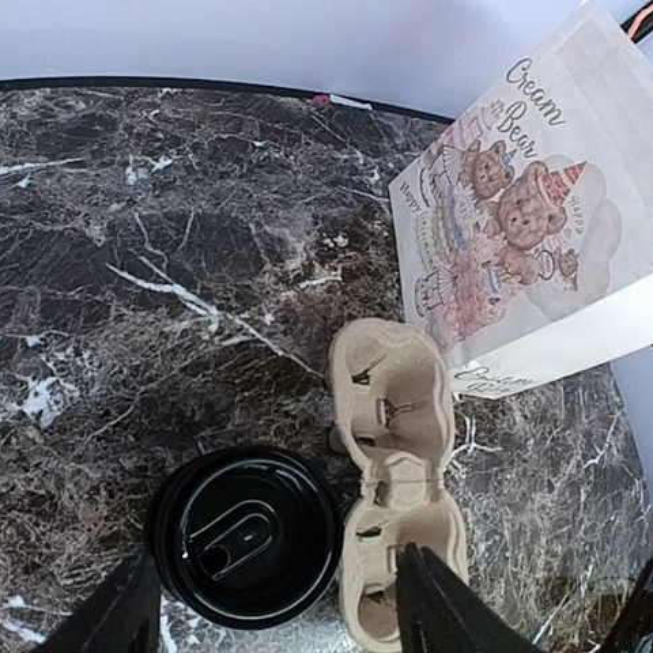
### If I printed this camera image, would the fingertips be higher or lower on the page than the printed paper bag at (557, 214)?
lower

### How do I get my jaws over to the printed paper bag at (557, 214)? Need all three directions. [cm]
18.0 cm to the right; 5.1 cm up; 19.9 cm forward

